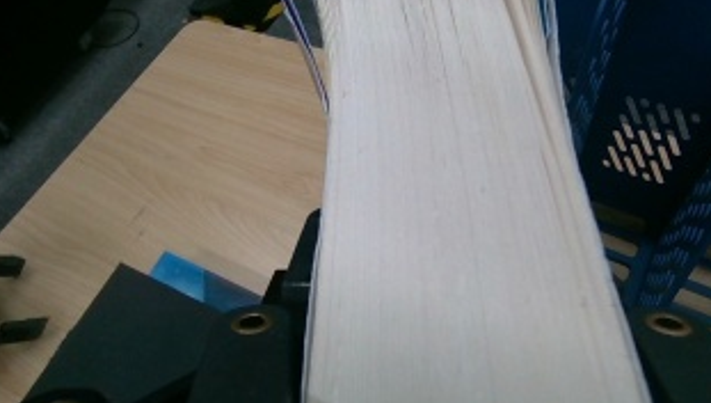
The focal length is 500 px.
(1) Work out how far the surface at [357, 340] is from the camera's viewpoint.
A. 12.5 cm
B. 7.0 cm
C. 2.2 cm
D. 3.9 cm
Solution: B
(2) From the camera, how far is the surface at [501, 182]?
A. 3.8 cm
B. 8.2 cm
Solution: B
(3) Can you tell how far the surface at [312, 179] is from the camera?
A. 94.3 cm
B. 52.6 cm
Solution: B
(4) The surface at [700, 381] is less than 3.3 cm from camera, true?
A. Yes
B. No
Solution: B
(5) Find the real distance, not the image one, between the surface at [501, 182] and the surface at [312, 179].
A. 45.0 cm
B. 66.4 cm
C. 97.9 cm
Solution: A
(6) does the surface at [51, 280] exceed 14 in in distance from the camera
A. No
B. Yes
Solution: B
